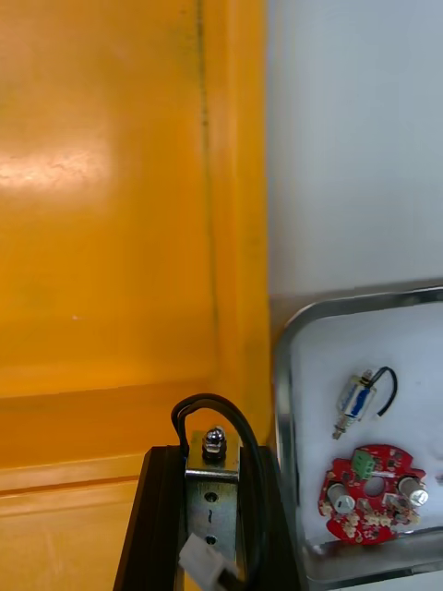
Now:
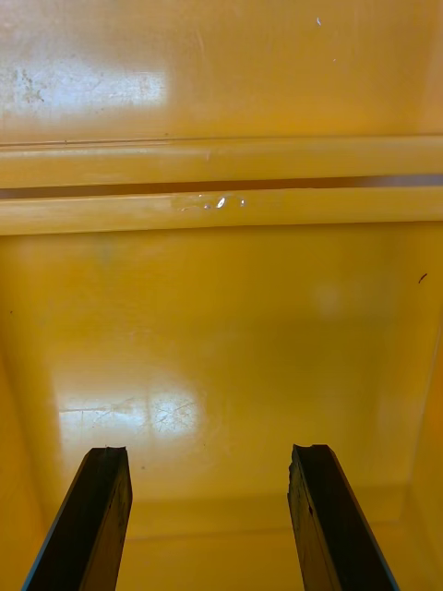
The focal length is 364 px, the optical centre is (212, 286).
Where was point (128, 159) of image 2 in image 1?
out of view
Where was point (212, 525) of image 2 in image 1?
out of view
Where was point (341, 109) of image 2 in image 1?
[106, 371]
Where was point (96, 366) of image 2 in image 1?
out of view
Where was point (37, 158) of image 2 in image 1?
out of view
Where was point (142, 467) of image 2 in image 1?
out of view
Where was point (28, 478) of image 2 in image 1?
out of view
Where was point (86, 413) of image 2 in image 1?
out of view
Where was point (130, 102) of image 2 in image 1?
out of view
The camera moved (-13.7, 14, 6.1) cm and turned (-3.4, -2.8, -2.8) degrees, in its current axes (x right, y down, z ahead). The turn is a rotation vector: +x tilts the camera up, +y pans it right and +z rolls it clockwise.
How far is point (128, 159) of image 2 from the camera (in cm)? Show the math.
Match in image 1: out of view, so can't triangulate
Depth ≈ 14.6 cm
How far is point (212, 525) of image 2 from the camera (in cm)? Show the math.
Match in image 1: out of view, so can't triangulate
Depth ≈ 29.9 cm
